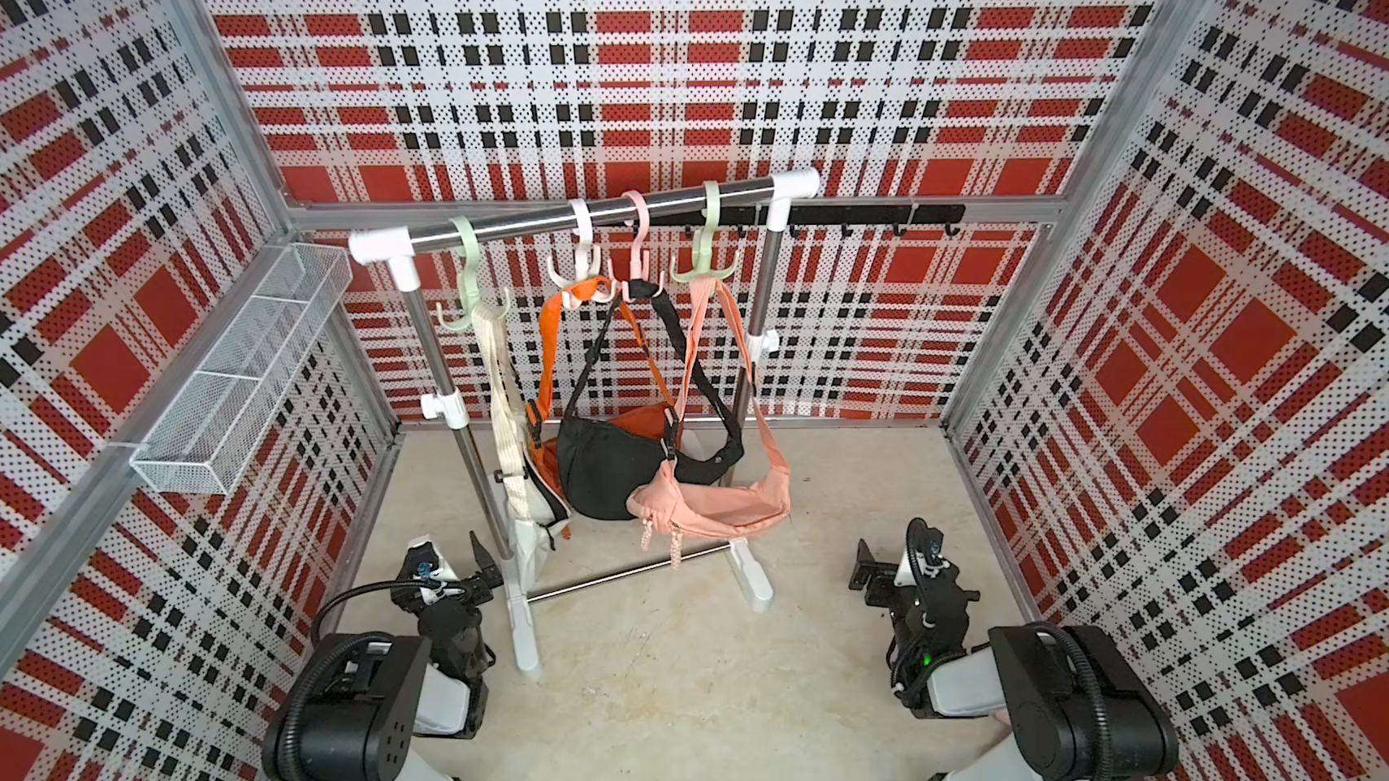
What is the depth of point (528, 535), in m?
0.76
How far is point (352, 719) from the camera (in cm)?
46.3
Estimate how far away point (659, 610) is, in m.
0.97
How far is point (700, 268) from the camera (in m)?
0.69
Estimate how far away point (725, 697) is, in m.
0.88
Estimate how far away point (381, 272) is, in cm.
100.9
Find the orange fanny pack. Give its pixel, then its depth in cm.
(547, 448), 82.9 cm
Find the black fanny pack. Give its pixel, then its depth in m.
(601, 467), 0.834 m
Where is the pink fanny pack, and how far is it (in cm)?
(676, 503), 80.1 cm
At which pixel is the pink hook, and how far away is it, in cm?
(640, 268), 64.9 cm
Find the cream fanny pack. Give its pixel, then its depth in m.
(529, 507), 0.741 m
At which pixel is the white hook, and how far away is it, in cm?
(586, 261), 64.7 cm
